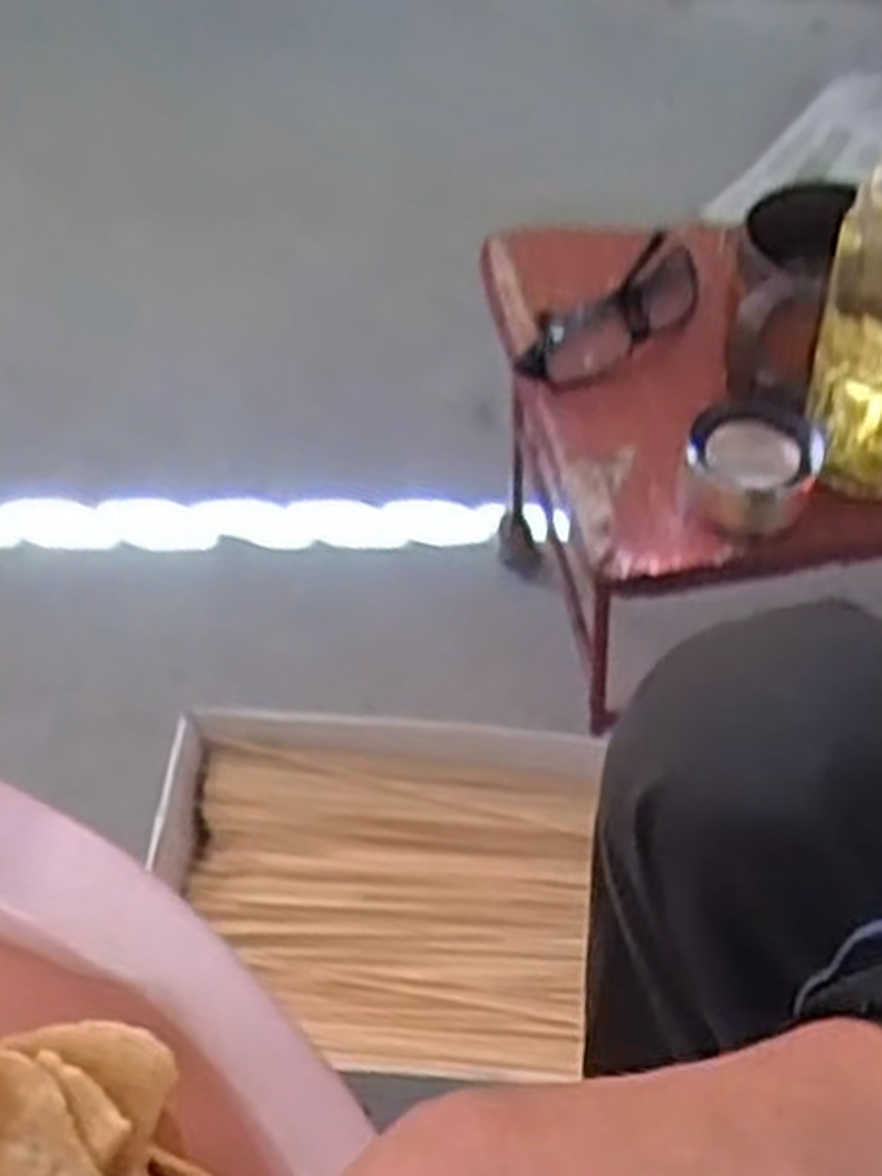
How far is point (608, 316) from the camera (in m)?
0.798
